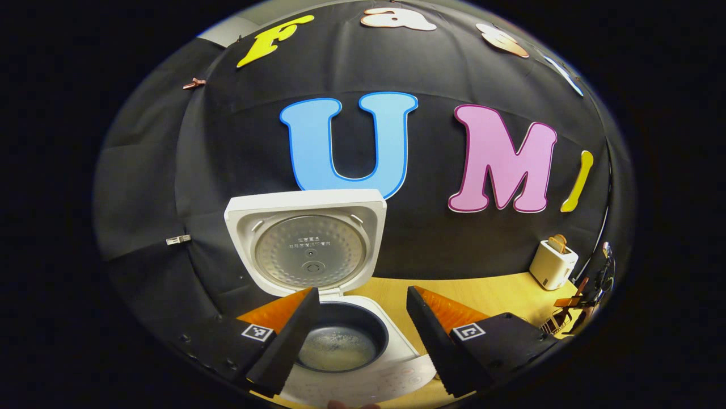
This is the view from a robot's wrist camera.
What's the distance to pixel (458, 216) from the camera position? 434mm
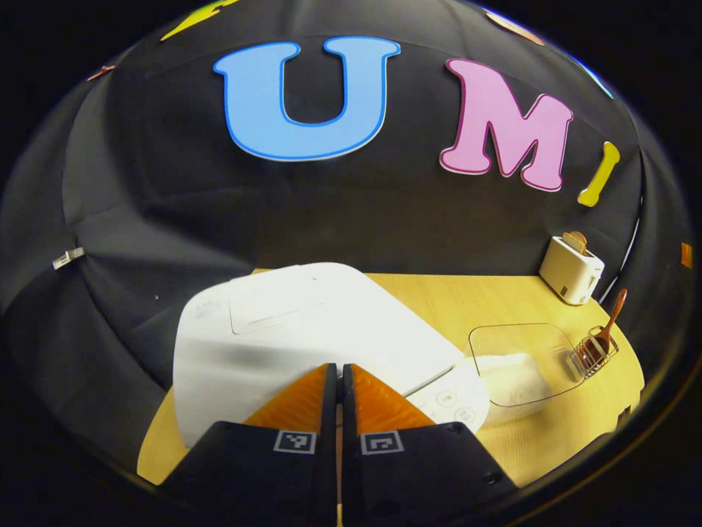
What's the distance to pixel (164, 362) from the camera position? 497mm
